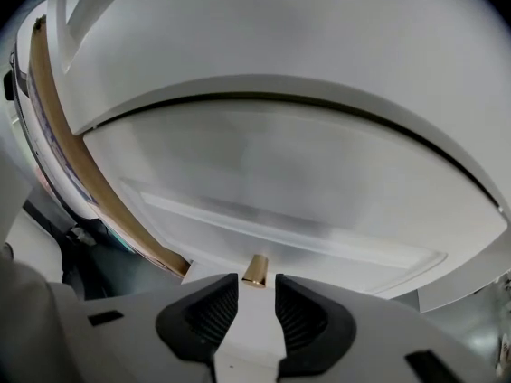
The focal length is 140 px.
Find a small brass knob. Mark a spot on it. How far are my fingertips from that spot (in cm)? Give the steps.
Where the fingertips would meet: at (247, 273), depth ≈ 10.7 cm
Small brass knob: at (256, 269), depth ≈ 11.4 cm
Forward = object depth - fingertip depth = 11.4 - 10.7 = 0.7 cm
Right of the fingertips ≈ 0.7 cm
Down from the fingertips ≈ 0.0 cm
Straight-line distance = √(forward² + right² + down²) = √(0.7² + 0.7² + 0.0²) = 1.0 cm
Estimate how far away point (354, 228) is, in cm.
7.7
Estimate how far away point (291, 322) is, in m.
0.07
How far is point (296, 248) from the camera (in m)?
0.10
